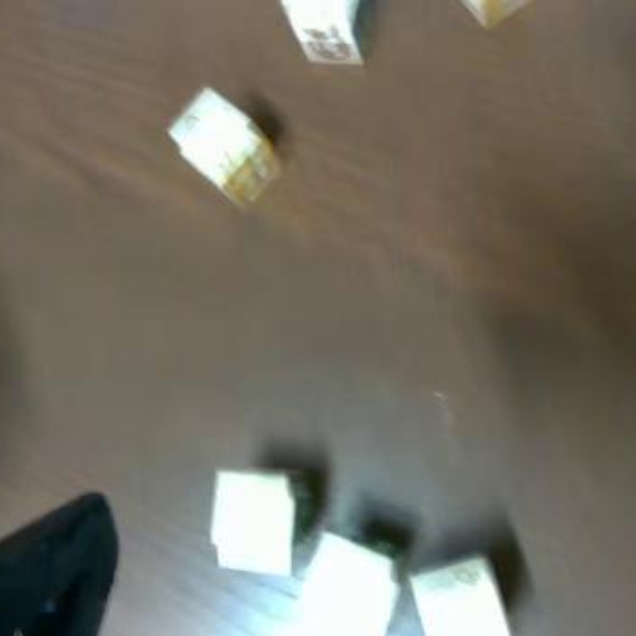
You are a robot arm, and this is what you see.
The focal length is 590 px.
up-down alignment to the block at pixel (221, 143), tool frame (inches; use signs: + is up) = +1.4
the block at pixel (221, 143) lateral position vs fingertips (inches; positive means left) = +3.0
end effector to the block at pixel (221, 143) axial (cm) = 20.8
